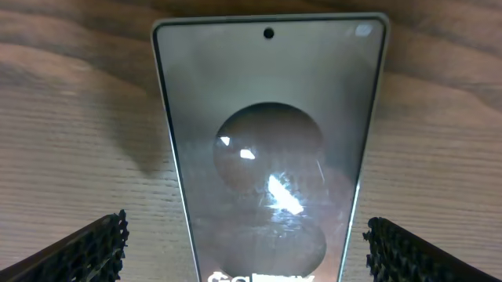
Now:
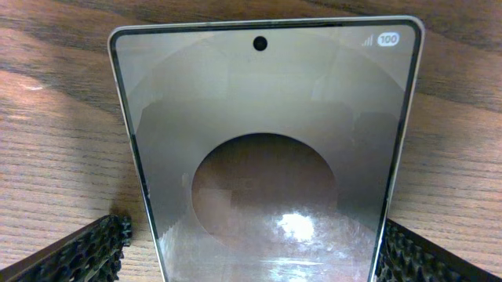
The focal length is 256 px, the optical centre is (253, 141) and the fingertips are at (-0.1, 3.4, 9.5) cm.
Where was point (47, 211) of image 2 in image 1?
[89, 172]
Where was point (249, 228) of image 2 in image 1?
[257, 179]
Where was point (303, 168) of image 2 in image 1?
[299, 130]
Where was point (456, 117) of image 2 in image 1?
[415, 90]
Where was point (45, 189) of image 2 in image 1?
[88, 154]
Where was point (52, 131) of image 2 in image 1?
[95, 105]
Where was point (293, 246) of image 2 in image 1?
[291, 193]
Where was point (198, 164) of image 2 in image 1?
[218, 129]
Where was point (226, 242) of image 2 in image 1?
[239, 191]
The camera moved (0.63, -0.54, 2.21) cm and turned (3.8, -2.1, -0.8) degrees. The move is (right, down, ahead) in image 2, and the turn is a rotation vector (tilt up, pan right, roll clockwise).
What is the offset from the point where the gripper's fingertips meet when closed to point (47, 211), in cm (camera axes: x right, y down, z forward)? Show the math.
In image 1: (89, 172)
Lens distortion: small
Without the rotation = (89, 172) rotated by (-3.8, 2.1, 0.8) degrees = (100, 186)
Shift in x = 100 − 47 = 53 px
Pixels from centre = 100 − 253 = -153 px
Depth = (focal length × move right − pixels from centre × move ahead) / shift = (256 × 0.63 − (-153) × 2.21) / 53 = (161.28 − (-338.13)) / 53 = 499.41 / 53 = 9.4 cm
Right of the camera = (x − centre x) × depth / focal length = (47 − 253) × 9.4 / 256 = -7.6 cm
Down from the camera = (y − centre y) × depth / focal length = (211 − 141) × 9.4 / 256 = 2.6 cm
Offset = (right, down, depth) − fingertips = (-7.6, 2.6, 9.4) − (-0.1, 3.4, 9.5) = (-7.5, -0.8, -0.1) cm
If I closed now, would that point be between the fingertips? no
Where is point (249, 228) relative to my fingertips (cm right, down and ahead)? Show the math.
In image 1: (257, 179)
Lens distortion: small
Without the rotation = (257, 179) rotated by (-3.8, 2.1, 0.8) degrees = (266, 197)
Shift in y = 197 − 228 = -31 px
Pixels from centre = 197 − 141 = 56 px
Depth = (focal length × move down − pixels from centre × move ahead) / shift = (256 × (-0.54) − 56 × 2.21) / (-31) = (-138.24 − 123.76) / (-31) = -262 / (-31) = 8.5 cm
Right of the camera = (x − centre x) × depth / focal length = (249 − 253) × 8.5 / 256 = -0.1 cm
Down from the camera = (y − centre y) × depth / focal length = (228 − 141) × 8.5 / 256 = 2.9 cm
Offset = (right, down, depth) − fingertips = (-0.1, 2.9, 8.5) − (-0.1, 3.4, 9.5) = (0.0, -0.5, -1.0) cm
If I closed now, would that point be between the fingertips? yes
